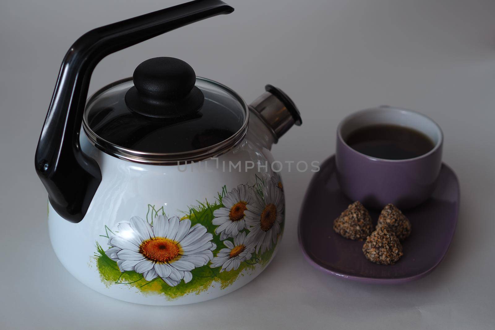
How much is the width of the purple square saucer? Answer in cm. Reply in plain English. Around 14.7 cm across.
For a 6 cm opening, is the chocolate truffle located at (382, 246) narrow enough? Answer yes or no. yes
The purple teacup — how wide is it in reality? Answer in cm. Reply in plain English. I'd say 9.5 cm.
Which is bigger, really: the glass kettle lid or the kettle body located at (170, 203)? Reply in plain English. The kettle body, by longest dimension.
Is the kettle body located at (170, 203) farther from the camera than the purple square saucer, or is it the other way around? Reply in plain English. The purple square saucer, I'd say.
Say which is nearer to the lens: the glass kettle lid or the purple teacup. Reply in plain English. That's the glass kettle lid.
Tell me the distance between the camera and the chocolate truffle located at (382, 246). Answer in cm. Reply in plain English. Roughly 70.2 cm.
